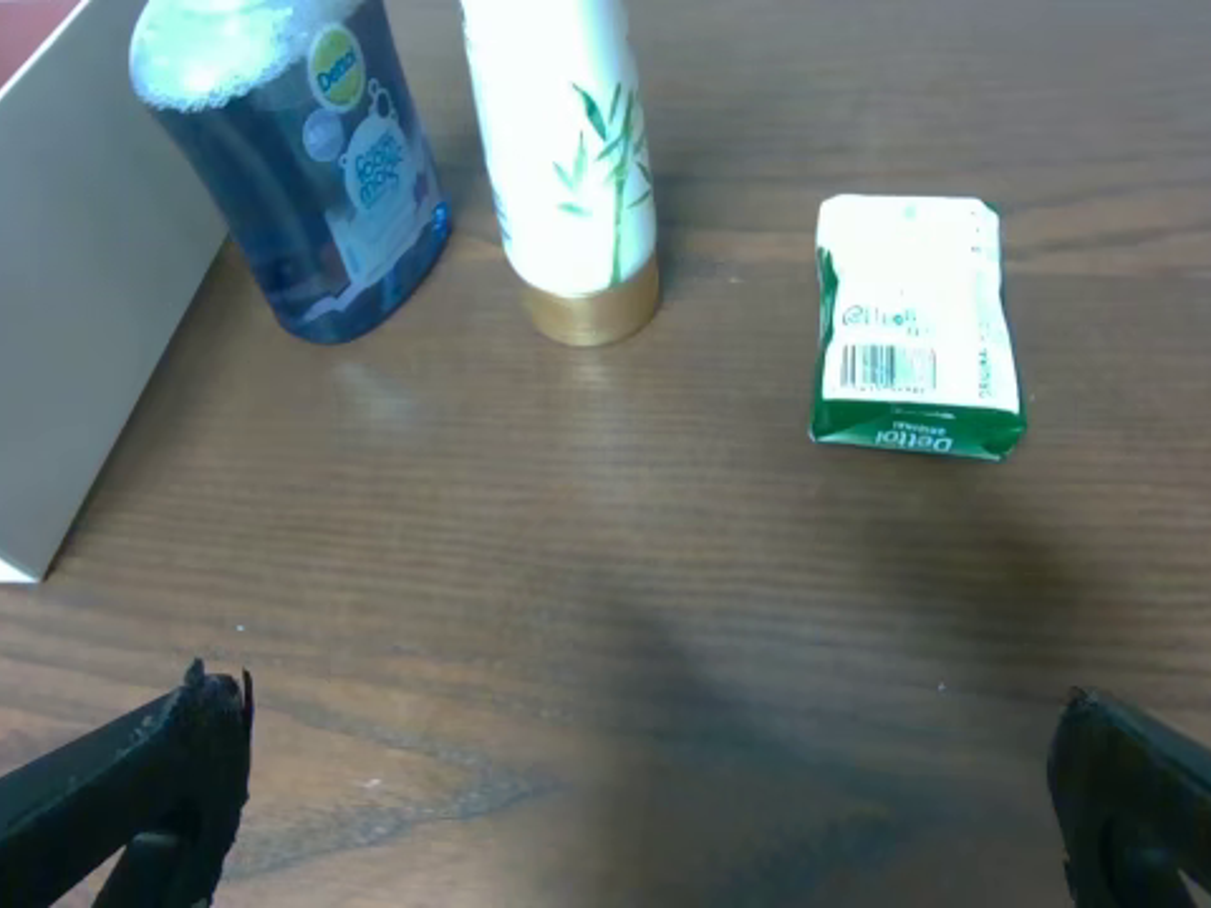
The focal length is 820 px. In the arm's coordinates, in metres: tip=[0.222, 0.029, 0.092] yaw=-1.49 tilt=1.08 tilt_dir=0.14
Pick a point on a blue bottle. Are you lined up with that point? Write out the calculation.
Blue bottle: at (268, 84)
Spot straight below the gripper: (694, 896)
Error right in the image ≈ -0.102 m
Error up in the image ≈ 0.177 m
Image right, in the arm's axes = (cos(yaw), sin(yaw)) = (cos(-1.49), sin(-1.49)) = (0.081, -0.997)
Image up, in the arm's axes = (-sin(yaw), cos(yaw)) = (0.997, 0.081)
Move = error right × image right + error up × image up = -0.102 × (0.081, -0.997) + 0.177 × (0.997, 0.081) = (0.168, 0.116) m
New position = tip + move = (0.222, 0.029) + (0.168, 0.116) = (0.390, 0.145) m
Distance to move = √(0.168² + 0.116²) = 0.204 m
Lined up (within 0.02 m)? 0.204 ≥ 0.02, so no
